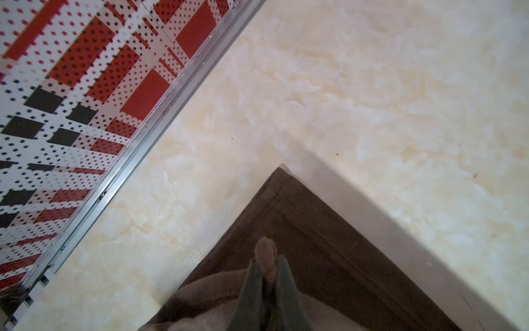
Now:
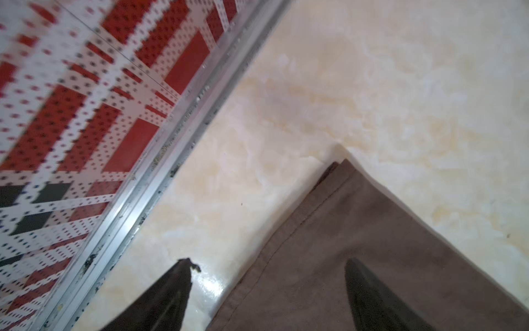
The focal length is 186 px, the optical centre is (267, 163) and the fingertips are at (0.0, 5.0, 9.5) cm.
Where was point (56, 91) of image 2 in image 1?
[93, 22]
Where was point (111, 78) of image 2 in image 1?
[134, 24]
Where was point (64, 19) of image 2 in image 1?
out of view
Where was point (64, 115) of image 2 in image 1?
[97, 45]
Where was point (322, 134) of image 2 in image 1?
[304, 82]
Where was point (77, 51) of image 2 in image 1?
out of view
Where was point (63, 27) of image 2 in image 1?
out of view
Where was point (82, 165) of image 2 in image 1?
[106, 98]
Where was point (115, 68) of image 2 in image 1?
[138, 15]
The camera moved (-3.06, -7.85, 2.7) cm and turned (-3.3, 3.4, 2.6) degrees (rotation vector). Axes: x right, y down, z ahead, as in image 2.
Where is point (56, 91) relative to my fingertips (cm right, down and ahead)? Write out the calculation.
Same point in image 1: (93, 22)
Lens distortion: small, but non-square pixels can throw off triangulation
Depth by eye ≈ 13.0 cm
Right of the camera ≈ -14.8 cm
Down from the camera ≈ -4.7 cm
Offset = (right, down, depth) - fingertips = (-14.8, -4.7, 13.0) - (0.0, 5.0, 9.5) = (-14.8, -9.7, 3.5) cm
Between the fingers? no
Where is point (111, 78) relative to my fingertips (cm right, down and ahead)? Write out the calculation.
Same point in image 1: (134, 24)
Lens distortion: small, but non-square pixels can throw off triangulation
Depth by eye ≈ 15.8 cm
Right of the camera ≈ -13.3 cm
Down from the camera ≈ -6.8 cm
Offset = (right, down, depth) - fingertips = (-13.3, -6.8, 15.8) - (0.0, 5.0, 9.5) = (-13.3, -11.8, 6.3) cm
Between the fingers? no
